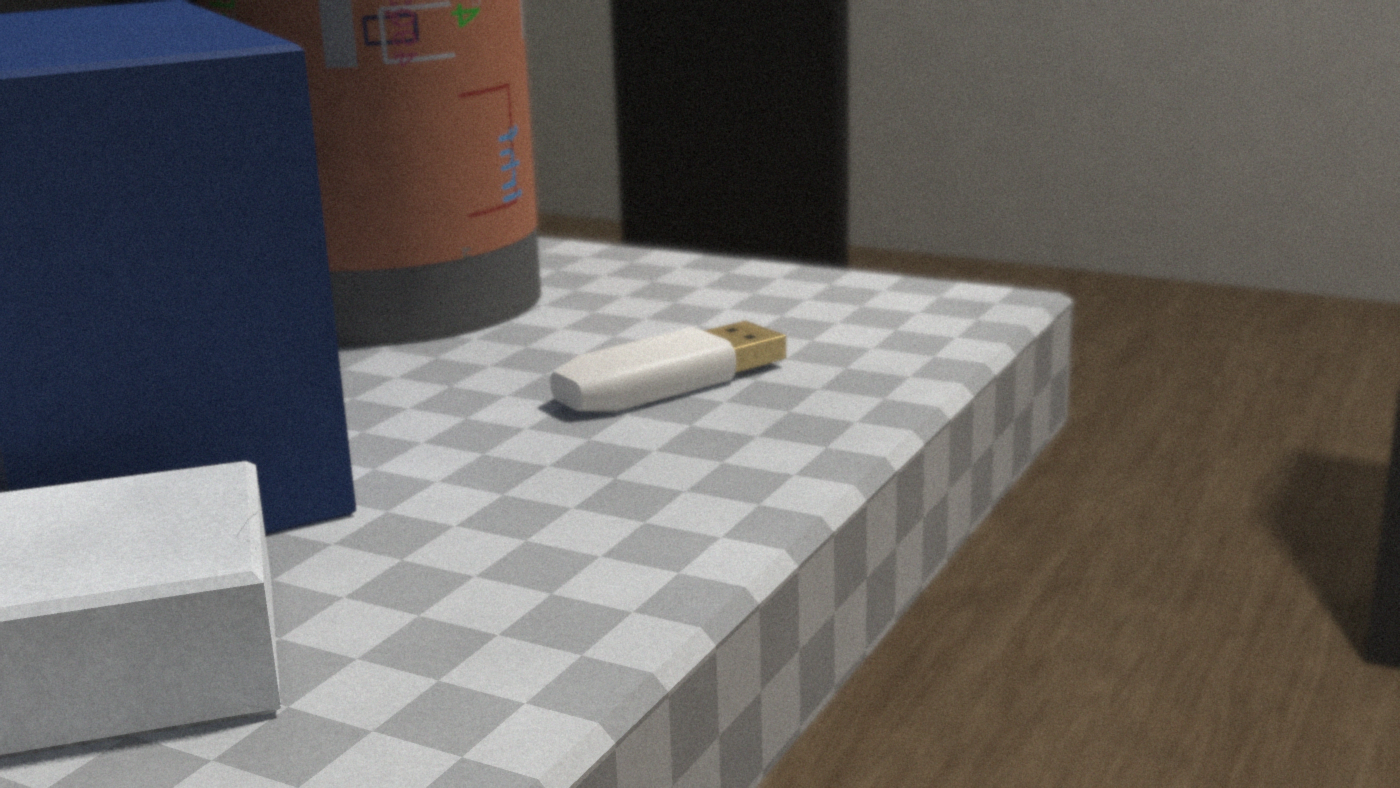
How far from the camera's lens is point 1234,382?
264.6 cm

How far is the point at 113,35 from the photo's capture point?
0.220 meters

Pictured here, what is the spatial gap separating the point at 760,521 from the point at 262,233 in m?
0.077

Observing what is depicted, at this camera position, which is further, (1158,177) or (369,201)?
(1158,177)

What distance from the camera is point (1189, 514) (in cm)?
216.4

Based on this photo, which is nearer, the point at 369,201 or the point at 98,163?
the point at 98,163

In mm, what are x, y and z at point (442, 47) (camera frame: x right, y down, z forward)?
(-46, -63, 289)

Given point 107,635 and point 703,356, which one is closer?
point 107,635

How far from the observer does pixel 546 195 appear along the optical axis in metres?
3.923

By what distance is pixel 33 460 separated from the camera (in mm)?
204

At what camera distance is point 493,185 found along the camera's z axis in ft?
0.998

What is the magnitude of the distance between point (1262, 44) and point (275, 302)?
121.00 inches

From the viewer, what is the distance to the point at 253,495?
0.632 ft

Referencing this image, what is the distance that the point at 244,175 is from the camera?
8.13 inches

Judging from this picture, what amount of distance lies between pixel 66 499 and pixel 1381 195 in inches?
123.04

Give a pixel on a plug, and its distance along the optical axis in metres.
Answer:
(664, 366), 0.266 metres

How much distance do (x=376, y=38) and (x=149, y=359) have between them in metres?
0.097

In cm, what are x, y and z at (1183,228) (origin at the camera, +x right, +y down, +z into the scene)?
(96.3, -33.0, 318.5)
